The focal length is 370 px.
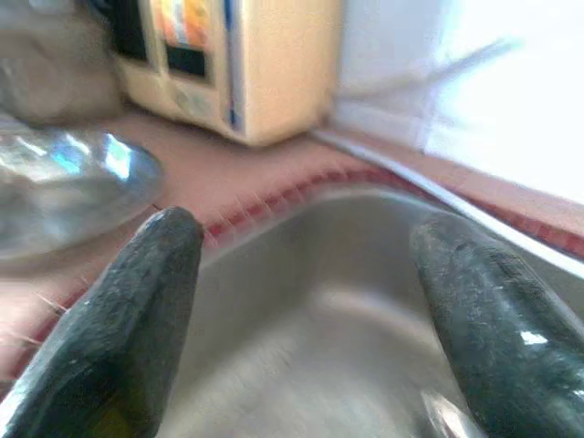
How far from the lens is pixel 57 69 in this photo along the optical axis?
1.227 feet

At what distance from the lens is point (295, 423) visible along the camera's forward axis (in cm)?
29.3

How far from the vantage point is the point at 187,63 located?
1.116 feet

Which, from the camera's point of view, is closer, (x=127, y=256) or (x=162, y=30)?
(x=127, y=256)

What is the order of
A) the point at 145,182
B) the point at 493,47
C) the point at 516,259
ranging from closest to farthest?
the point at 516,259
the point at 145,182
the point at 493,47

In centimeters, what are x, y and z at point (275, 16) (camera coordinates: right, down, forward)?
(-1.2, -16.2, 29.8)

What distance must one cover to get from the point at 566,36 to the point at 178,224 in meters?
0.352

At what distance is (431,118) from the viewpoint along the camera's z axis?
1.245 feet

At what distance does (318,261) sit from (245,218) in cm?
10.9

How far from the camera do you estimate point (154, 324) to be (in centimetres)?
6.4

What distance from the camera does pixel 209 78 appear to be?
13.00 inches

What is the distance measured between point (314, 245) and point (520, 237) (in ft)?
0.558

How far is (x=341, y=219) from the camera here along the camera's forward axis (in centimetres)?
35.0

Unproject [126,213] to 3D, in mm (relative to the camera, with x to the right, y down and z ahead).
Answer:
(-105, 0, 233)

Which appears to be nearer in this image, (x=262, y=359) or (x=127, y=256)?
(x=127, y=256)

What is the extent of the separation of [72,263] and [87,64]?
267mm

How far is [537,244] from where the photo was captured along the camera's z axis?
0.891 ft

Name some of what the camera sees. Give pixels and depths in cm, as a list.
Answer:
- bowl (64, 178): 29.5 cm
